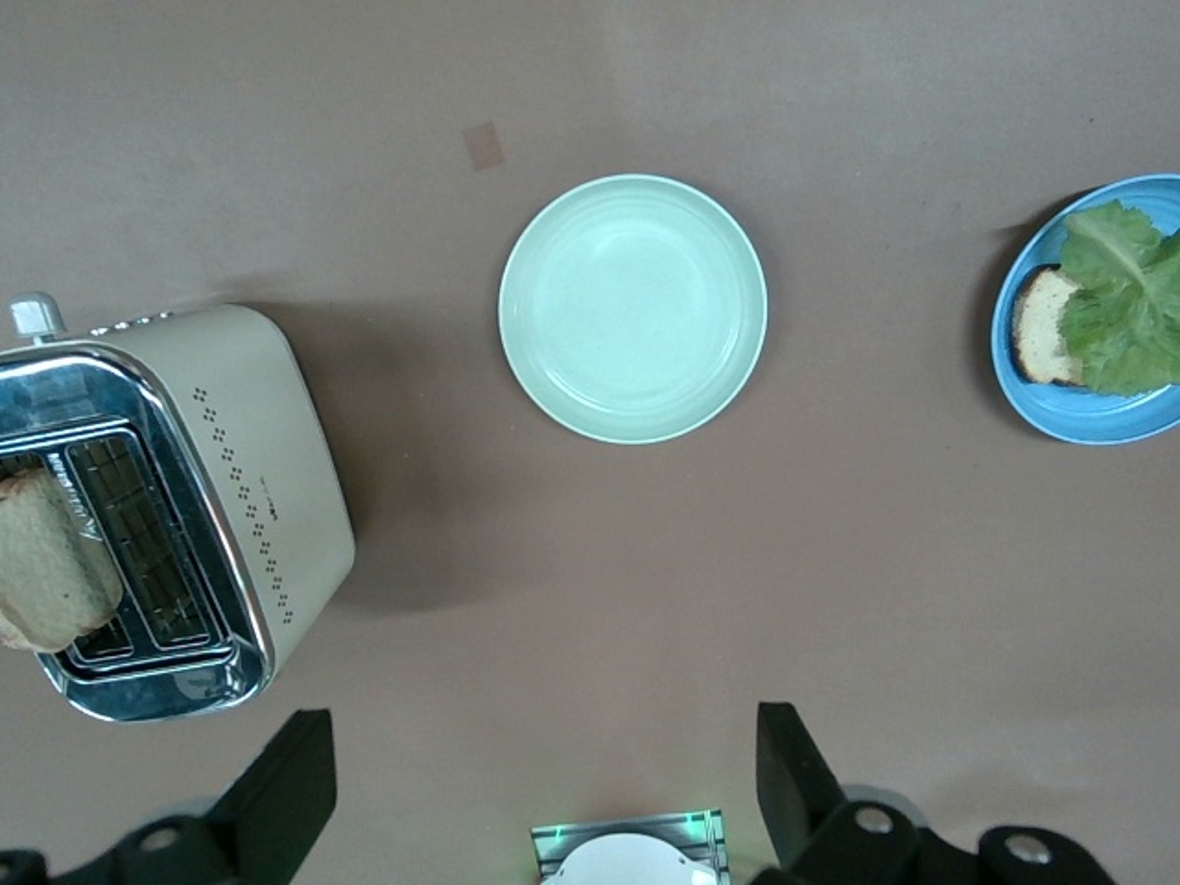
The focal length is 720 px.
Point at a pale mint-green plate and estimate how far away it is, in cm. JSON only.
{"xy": [633, 290], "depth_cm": 54.0}
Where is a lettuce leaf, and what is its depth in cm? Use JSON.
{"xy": [1120, 321], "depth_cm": 50.8}
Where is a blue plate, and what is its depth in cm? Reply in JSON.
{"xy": [1072, 413], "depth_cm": 56.0}
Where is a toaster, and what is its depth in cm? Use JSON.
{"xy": [174, 424], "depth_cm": 40.4}
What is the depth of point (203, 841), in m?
0.102
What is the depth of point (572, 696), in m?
0.673
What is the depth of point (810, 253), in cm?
53.5
